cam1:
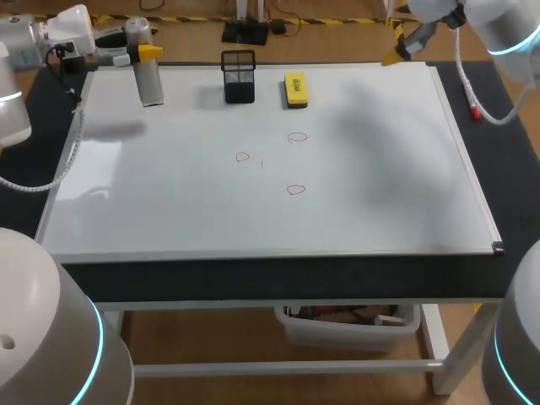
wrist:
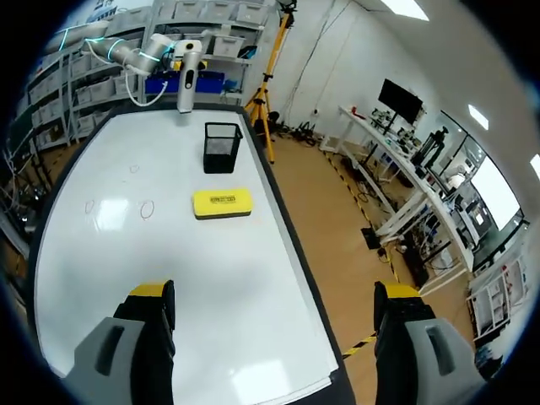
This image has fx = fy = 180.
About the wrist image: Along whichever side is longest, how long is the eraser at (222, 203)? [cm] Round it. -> Looks like 11 cm.
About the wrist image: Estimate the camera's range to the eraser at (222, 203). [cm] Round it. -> Roughly 31 cm from the viewpoint.
